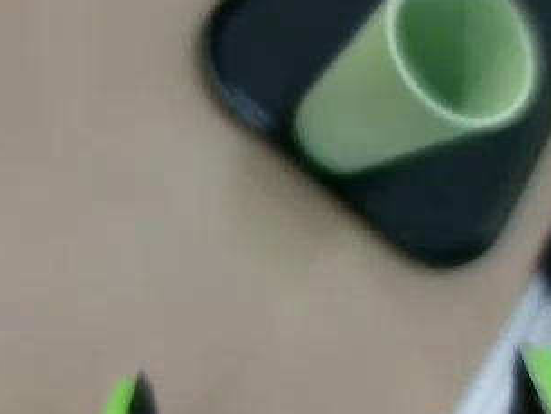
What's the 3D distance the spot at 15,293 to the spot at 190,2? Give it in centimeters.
It comes to 22.6 centimeters.

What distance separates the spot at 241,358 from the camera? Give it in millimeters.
Close to 414 millimeters.

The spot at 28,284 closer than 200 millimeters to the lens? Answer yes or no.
no

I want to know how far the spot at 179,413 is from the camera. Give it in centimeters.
About 39.7 centimeters.

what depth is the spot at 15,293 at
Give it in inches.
Close to 14.8 inches.

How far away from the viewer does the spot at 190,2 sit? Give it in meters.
Estimated at 0.436 meters.

